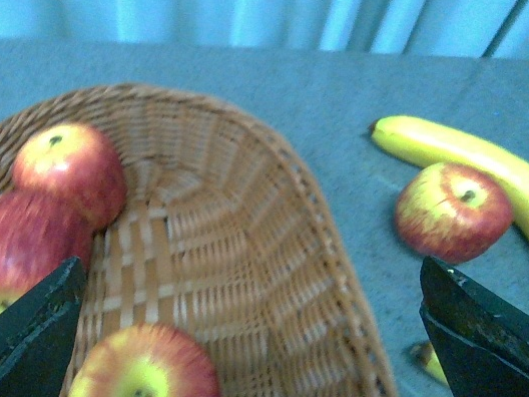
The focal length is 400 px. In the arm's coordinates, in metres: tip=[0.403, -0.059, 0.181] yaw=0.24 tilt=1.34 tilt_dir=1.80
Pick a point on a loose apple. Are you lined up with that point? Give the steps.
Loose apple: pixel (451, 213)
Going straight down, the gripper lands at: (212, 389)
Offset right in the picture ≈ 0.158 m
Offset up in the picture ≈ 0.116 m
Picture right, in the arm's axes = (cos(yaw), sin(yaw)) = (cos(0.24), sin(0.24)) = (0.971, 0.238)
Picture up, in the arm's axes = (-sin(yaw), cos(yaw)) = (-0.238, 0.971)
Move = offset right * picture right + offset up * picture up = 0.158 * (0.971, 0.238) + 0.116 * (-0.238, 0.971) = (0.126, 0.150) m
New position = tip + move = (0.403, -0.059) + (0.126, 0.150) = (0.529, 0.091) m
Distance to move = sqrt(0.126^2 + 0.150^2) = 0.196 m
Lined up (within 0.02 m)? 0.196 >= 0.02, so no
